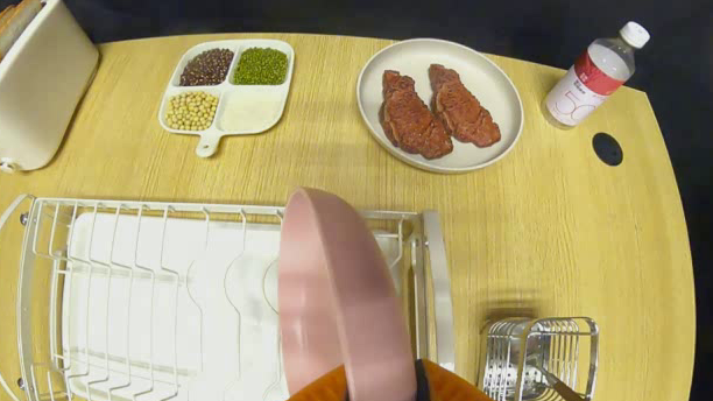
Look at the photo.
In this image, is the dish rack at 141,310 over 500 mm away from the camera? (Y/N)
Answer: N
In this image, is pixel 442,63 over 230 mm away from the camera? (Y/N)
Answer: Y
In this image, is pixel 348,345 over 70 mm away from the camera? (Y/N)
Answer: Y
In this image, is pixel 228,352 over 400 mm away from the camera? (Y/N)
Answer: N
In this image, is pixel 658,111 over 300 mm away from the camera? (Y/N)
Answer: Y
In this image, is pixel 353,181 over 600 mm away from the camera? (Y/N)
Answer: N
